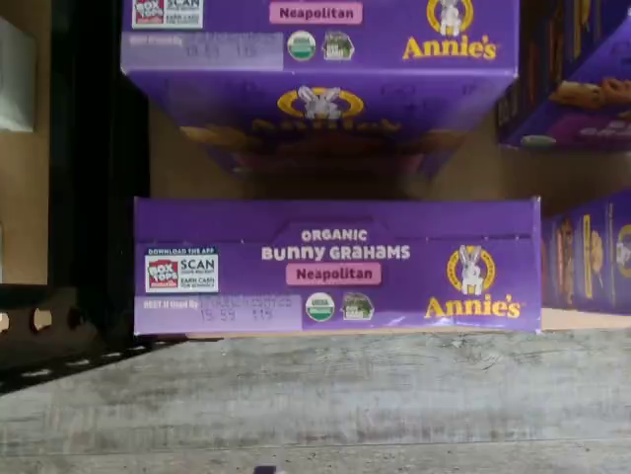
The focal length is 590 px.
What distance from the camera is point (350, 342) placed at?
0.468 metres

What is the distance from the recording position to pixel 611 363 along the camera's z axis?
0.454 metres

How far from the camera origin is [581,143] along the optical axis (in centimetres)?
37.6

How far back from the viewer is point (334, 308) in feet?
0.648

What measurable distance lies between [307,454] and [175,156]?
0.245m

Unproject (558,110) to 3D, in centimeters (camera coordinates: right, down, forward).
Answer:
(12.4, -7.3, 31.8)

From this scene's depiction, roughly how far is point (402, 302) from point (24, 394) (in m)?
0.402

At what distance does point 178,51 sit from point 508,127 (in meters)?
0.241

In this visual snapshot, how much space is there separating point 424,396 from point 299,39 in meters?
0.328

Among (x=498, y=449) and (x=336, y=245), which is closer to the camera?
(x=336, y=245)

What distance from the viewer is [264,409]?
1.533 ft

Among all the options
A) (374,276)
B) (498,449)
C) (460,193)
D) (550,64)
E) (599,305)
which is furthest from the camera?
(498,449)

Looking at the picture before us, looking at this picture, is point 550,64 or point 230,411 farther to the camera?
point 230,411

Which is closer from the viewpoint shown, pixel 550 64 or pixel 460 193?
pixel 550 64

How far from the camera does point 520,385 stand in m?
0.456

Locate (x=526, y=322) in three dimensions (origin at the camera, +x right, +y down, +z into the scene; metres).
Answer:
(0.067, 0.024, 0.196)

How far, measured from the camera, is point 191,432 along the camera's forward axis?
469 mm

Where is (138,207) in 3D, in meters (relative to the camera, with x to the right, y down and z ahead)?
(-0.063, -0.014, 0.203)

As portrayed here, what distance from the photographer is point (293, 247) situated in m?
0.199

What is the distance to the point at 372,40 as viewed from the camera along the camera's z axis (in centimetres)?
20.2

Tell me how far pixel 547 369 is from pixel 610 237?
0.254 m

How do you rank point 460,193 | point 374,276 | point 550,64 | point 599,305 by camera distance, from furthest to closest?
point 460,193 → point 550,64 → point 599,305 → point 374,276

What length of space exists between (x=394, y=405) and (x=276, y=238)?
0.299m
